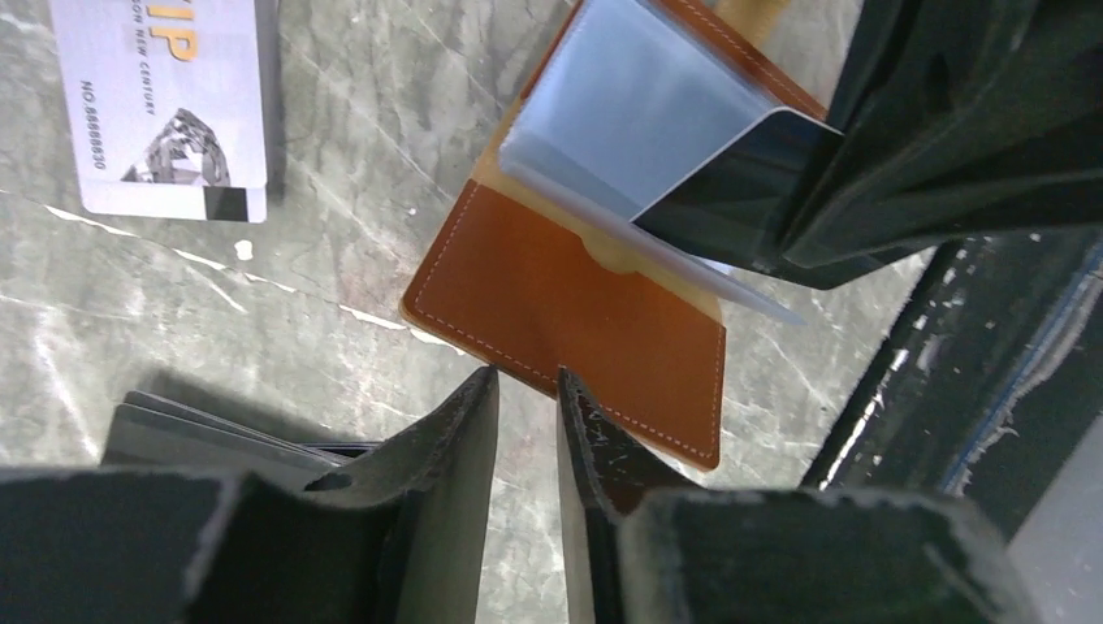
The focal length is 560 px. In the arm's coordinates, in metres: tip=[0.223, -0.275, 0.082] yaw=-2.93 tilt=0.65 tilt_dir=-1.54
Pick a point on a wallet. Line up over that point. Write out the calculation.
Wallet: at (533, 291)
Spot straight below the gripper: (526, 379)
Error right in the picture ≈ 0.003 m
Error up in the picture ≈ 0.021 m
Picture right, in the arm's axes = (cos(yaw), sin(yaw)) = (cos(-2.93), sin(-2.93)) = (-0.978, -0.210)
Picture up, in the arm's axes = (-sin(yaw), cos(yaw)) = (0.210, -0.978)
Move = error right × picture right + error up × picture up = 0.003 × (-0.978, -0.210) + 0.021 × (0.210, -0.978) = (0.001, -0.021) m
Target = tip + move = (0.223, -0.275) + (0.001, -0.021) = (0.224, -0.296) m
Distance to move = √(0.001² + (-0.021)²) = 0.021 m
Lined up to begin with (within 0.02 m)? 0.021 ≥ 0.02, so no
